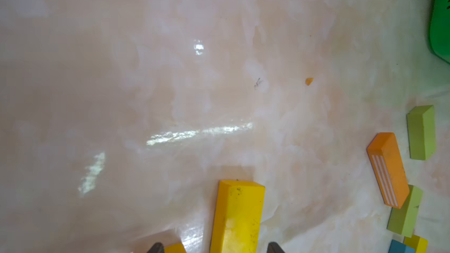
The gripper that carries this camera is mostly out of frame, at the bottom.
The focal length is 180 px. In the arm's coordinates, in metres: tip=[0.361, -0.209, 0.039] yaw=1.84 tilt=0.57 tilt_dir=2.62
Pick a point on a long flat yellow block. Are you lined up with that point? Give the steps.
Long flat yellow block: pixel (234, 241)
Spot straight below the gripper: (200, 225)
Error right in the picture ≈ 0.018 m
Error up in the picture ≈ -0.007 m
Picture right, in the arm's axes = (cos(yaw), sin(yaw)) = (cos(1.84), sin(1.84)) = (-0.266, 0.964)
Picture up, in the arm's axes = (-sin(yaw), cos(yaw)) = (-0.964, -0.266)
Move = error right × picture right + error up × picture up = 0.018 × (-0.266, 0.964) + (-0.007) × (-0.964, -0.266) = (0.002, 0.019) m
Target = tip + move = (0.361, -0.209) + (0.002, 0.019) = (0.363, -0.190) m
Length of the move = √(0.002² + 0.019²) = 0.019 m
Lined up (within 0.02 m)? 0.019 < 0.02, so yes
